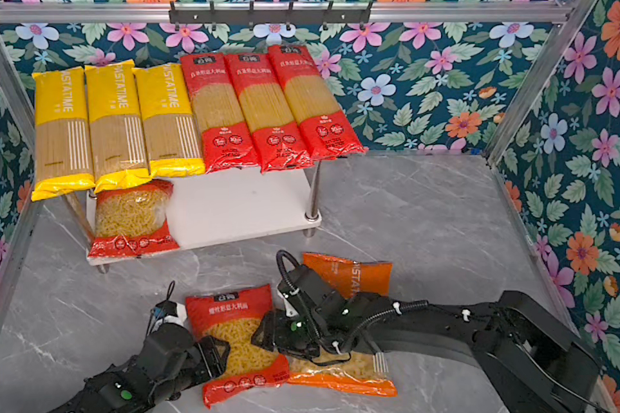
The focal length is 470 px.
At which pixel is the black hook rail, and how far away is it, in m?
(211, 17), 0.936 m
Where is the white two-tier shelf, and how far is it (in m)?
(208, 210), 1.024 m
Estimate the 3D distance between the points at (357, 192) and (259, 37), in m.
0.43
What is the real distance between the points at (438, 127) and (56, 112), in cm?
91.5
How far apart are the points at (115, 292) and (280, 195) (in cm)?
41.2
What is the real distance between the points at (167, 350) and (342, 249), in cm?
53.7
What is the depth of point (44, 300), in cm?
98.2
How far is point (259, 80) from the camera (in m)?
0.83
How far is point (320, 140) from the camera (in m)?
0.73
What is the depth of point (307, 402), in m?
0.85
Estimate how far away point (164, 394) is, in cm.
69.9
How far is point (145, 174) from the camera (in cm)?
70.3
